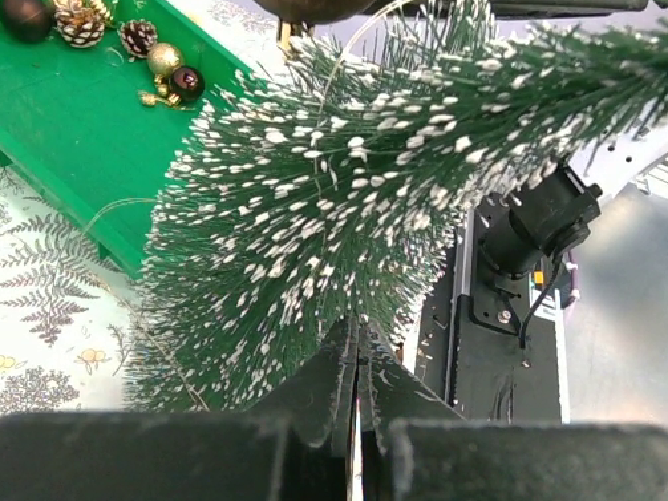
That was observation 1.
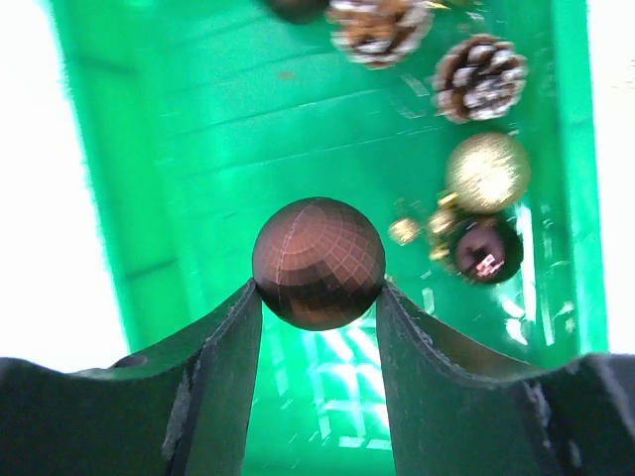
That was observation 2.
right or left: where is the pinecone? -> Right.
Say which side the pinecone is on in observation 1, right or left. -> Left.
